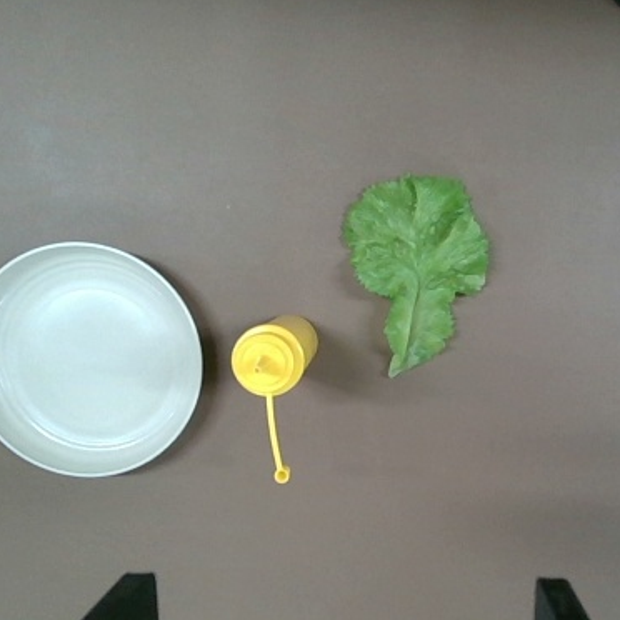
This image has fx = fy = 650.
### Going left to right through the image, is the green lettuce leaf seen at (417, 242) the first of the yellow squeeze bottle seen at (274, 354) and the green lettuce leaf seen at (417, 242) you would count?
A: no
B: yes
A

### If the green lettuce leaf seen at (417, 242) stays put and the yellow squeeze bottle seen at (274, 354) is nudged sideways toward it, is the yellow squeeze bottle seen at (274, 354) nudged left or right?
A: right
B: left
A

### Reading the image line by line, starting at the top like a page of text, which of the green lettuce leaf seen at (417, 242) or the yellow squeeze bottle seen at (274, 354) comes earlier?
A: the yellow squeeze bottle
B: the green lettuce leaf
B

